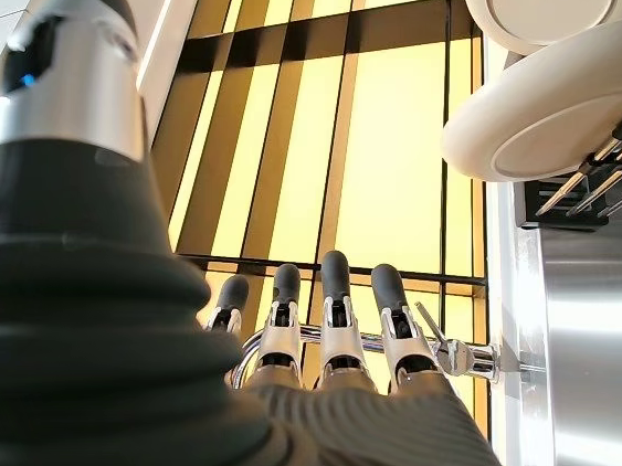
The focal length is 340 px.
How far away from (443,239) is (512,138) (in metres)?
0.38

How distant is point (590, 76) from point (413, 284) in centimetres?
43.0

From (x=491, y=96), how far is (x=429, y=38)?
26.68 inches

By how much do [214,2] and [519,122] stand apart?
1.04 meters

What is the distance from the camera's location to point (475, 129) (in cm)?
26.6

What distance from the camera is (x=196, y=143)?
91.2cm

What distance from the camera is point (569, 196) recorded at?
416 millimetres

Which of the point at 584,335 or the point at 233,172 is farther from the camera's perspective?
the point at 233,172

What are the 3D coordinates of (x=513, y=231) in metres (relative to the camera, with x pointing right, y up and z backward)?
(0.277, 0.003, -0.486)

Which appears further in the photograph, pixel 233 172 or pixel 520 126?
pixel 233 172

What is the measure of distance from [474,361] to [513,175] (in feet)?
0.81

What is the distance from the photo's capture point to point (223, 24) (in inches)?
37.32

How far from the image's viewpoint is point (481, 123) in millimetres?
260

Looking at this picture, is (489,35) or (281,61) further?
(281,61)

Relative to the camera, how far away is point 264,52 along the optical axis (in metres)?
0.93

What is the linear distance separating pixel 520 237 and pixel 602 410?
200 millimetres

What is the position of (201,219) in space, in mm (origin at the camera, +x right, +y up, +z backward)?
(-264, 34, -827)

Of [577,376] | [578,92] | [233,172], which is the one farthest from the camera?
[233,172]

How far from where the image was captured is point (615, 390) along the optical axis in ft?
1.18

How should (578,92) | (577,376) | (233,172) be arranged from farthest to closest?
1. (233,172)
2. (577,376)
3. (578,92)

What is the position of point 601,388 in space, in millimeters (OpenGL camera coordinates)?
(289, -154, -365)

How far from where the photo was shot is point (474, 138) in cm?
27.1

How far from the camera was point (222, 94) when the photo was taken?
3.097ft
